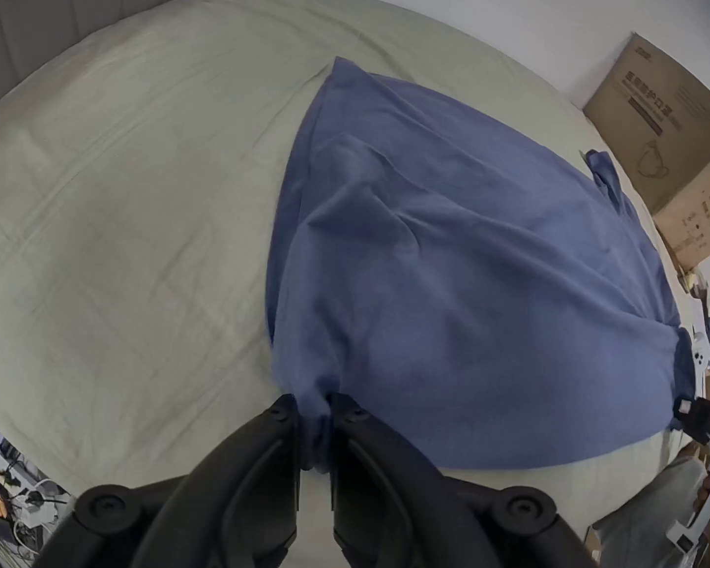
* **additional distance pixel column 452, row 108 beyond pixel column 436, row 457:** 12.8 centimeters.
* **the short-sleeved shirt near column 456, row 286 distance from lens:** 15.8 centimeters.
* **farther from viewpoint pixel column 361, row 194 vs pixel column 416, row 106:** Pixel column 416, row 106.
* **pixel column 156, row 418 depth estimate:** 8.7 centimeters.
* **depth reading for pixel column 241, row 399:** 10.2 centimeters.
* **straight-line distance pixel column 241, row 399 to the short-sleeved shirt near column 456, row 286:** 12.7 centimeters.
